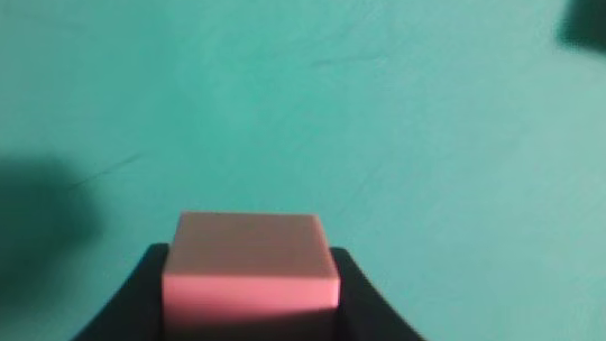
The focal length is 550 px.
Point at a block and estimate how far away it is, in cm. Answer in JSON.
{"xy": [250, 279], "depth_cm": 9.0}
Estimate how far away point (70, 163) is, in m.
0.20
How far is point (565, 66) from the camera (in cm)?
19.9
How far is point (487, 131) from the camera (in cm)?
20.0
